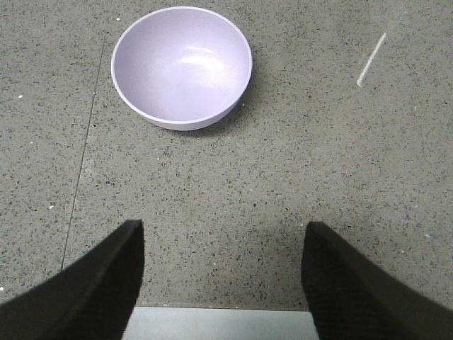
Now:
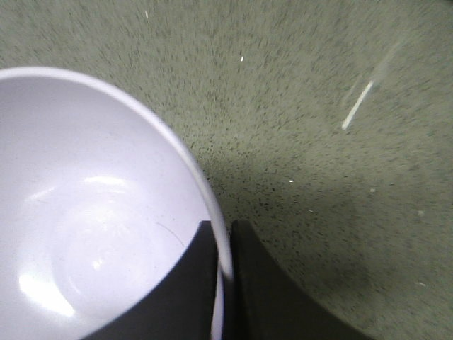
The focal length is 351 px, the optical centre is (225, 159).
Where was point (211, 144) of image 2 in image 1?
hidden
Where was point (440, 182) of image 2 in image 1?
[436, 85]
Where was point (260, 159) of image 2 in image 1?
[280, 59]
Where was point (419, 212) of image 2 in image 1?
[414, 107]
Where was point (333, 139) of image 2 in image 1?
[345, 47]
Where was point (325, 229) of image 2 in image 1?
[331, 114]
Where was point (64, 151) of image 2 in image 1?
out of view
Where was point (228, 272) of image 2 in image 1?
moved
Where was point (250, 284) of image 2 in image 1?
on the gripper
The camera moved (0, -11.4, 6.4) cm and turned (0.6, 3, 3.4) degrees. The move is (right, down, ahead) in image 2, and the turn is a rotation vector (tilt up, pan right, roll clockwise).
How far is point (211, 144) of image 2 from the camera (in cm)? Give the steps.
In image 1: hidden, so can't triangulate
Depth ≈ 34.8 cm
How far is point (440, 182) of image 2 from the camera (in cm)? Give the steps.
In image 1: (436, 85)
Lens distortion: small
Without the rotation = (436, 85) rotated by (-0.6, -3, -3.4) degrees = (407, 79)
Shift in y = 79 - 182 = -103 px
Pixels from centre = 79 - 159 = -80 px
Depth = (focal length · move down - pixels from centre · move ahead) / shift = (351 · (-11.4) - (-80) · 6.4) / (-103) = (-4001.4 - (-512)) / (-103) = -3489.4 / (-103) = 33.9 cm
